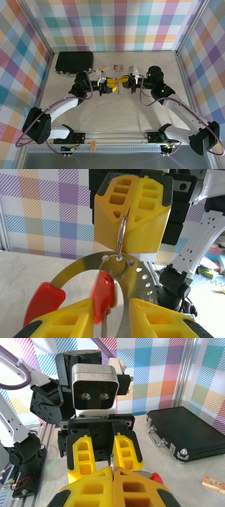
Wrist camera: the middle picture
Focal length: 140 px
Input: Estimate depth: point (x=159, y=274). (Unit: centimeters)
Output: 65.3 centimetres
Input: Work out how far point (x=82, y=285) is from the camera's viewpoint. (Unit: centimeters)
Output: 52.7 centimetres
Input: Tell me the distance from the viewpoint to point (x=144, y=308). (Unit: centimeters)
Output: 7.5 centimetres
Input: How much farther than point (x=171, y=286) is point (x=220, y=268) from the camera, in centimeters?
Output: 34.4 centimetres
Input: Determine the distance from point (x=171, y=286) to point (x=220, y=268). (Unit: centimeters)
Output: 54.7 centimetres
